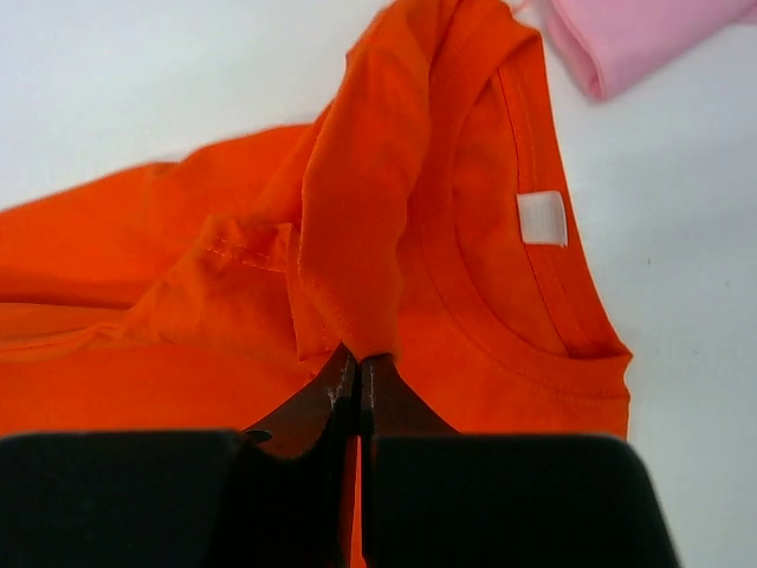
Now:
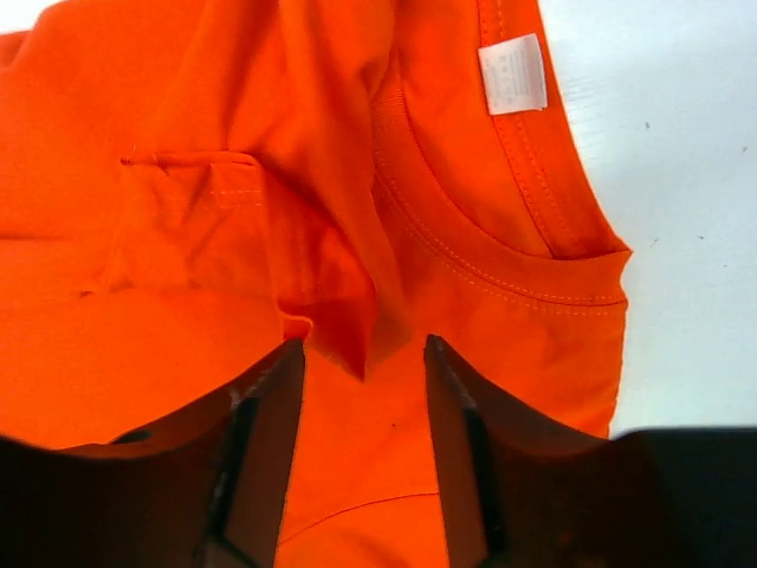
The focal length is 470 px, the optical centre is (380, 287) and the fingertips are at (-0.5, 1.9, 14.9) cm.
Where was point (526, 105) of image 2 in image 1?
[552, 241]
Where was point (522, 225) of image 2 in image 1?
[545, 329]
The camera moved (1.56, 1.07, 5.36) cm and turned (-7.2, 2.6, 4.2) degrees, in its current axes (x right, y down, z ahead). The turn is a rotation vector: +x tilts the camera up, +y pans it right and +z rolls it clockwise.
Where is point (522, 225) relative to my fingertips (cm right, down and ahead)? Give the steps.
Match in image 1: (545, 329)
Lens distortion: small
With the camera's turn undone = (545, 329) rotated by (7.2, -2.6, -4.2) degrees = (522, 258)
Disparity in y = 258 - 225 = 33 px
Pixels from centre = 258 - 287 = -29 px
Depth = (focal length * move down - pixels from centre * move ahead) / disparity = (470 * 1.07 - (-29) * 5.36) / 33 = (502.9 - (-155.44)) / 33 = 658.34 / 33 = 19.9 cm
Right of the camera = (x - centre x) * depth / focal length = (522 - 380) * 19.9 / 470 = 6.0 cm
Down from the camera = (y - centre y) * depth / focal length = (225 - 287) * 19.9 / 470 = -2.6 cm
Offset = (right, down, depth) - fingertips = (6.0, -2.6, 19.9) - (-0.5, 1.9, 14.9) = (6.5, -4.5, 5.0) cm
Is that point where the fingertips would close? no
